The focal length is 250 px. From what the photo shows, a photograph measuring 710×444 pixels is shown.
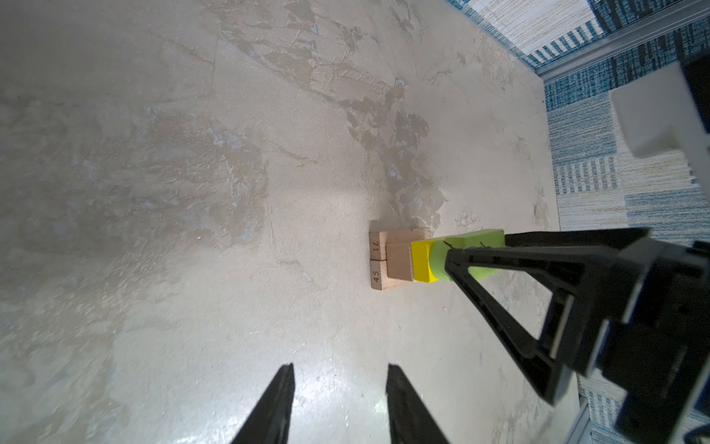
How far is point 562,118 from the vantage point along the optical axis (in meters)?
0.601

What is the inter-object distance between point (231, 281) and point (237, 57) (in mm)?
150

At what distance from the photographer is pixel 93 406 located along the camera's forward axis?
0.126 m

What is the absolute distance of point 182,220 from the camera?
154 millimetres

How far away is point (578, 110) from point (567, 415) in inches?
24.28

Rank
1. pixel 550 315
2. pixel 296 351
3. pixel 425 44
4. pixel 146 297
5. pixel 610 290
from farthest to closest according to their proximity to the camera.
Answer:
pixel 425 44 → pixel 296 351 → pixel 146 297 → pixel 550 315 → pixel 610 290

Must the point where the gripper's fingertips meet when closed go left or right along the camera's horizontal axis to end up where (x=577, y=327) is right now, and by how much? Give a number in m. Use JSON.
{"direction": "right", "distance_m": 0.097}

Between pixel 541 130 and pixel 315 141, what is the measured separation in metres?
0.591

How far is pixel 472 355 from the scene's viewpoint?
32.4 centimetres

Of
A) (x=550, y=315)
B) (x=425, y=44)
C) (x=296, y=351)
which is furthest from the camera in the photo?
(x=425, y=44)

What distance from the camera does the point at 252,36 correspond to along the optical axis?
18.9 cm

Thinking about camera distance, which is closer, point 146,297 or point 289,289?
point 146,297

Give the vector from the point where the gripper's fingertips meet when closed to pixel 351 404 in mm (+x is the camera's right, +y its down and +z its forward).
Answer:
(10, 100, 118)

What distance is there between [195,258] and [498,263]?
0.178 m

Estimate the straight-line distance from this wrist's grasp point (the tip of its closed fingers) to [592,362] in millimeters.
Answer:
101

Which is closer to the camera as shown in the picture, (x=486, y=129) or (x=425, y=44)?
(x=425, y=44)

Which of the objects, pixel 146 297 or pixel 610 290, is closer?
pixel 610 290

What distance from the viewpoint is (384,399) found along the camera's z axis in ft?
0.765

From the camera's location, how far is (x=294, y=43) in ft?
0.689

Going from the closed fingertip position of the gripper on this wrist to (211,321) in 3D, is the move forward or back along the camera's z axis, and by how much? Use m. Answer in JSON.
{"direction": "forward", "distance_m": 0.064}

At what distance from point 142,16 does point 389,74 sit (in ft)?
0.711

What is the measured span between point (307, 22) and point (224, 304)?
0.226m

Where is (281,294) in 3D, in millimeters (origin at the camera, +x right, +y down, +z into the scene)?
(-44, 56, 186)

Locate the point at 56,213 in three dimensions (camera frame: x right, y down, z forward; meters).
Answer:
(-0.142, 0.000, 0.124)

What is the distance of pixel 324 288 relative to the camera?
20.6 cm

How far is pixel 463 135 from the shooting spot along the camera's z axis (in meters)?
0.355

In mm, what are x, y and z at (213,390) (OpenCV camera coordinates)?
(-80, 103, 156)
